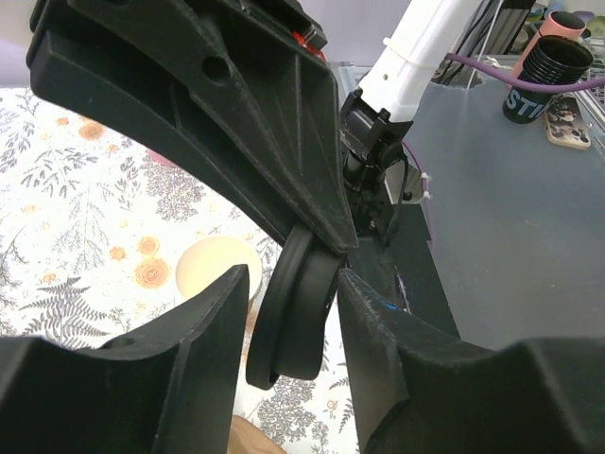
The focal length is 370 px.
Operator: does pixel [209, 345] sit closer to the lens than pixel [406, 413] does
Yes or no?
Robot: No.
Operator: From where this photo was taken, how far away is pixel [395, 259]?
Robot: 50 cm.
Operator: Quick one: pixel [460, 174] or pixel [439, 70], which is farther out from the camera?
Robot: Pixel [439, 70].
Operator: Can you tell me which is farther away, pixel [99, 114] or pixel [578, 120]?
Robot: Pixel [578, 120].
